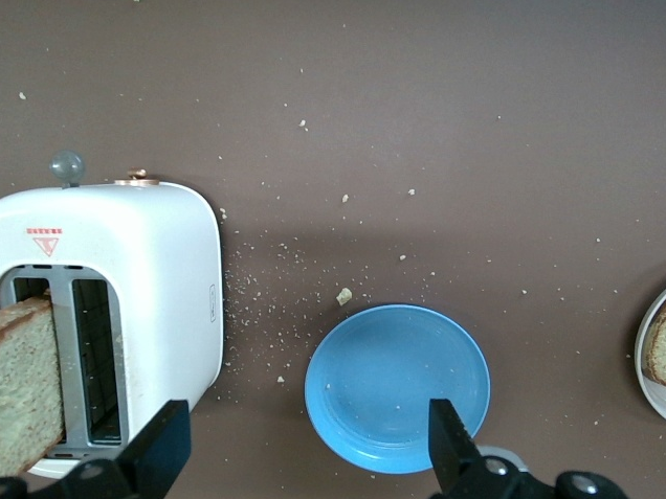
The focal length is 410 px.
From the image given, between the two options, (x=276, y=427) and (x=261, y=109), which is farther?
(x=276, y=427)

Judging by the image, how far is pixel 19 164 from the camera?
1.394 ft

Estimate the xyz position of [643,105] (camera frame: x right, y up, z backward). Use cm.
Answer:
(30.4, 14.1, -39.3)

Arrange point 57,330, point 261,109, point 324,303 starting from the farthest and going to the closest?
1. point 324,303
2. point 261,109
3. point 57,330

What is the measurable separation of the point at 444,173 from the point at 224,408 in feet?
1.178

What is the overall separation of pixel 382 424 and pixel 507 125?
348 mm

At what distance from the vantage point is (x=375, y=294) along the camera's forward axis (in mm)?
437

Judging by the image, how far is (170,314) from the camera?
0.306 meters

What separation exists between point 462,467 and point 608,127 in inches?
16.34

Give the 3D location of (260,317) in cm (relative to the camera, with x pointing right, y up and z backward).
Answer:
(-8.0, -7.5, -44.6)

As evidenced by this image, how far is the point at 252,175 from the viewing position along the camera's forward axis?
41.9cm

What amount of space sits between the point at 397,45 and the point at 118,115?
288 mm

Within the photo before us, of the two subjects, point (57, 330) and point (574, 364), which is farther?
point (574, 364)

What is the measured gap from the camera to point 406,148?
40.9cm

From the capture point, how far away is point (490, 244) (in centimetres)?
42.3

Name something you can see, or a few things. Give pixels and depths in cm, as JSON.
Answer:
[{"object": "blue plate", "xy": [396, 386], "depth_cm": 44.8}]

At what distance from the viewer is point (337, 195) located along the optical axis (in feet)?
1.378

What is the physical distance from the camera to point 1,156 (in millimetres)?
424
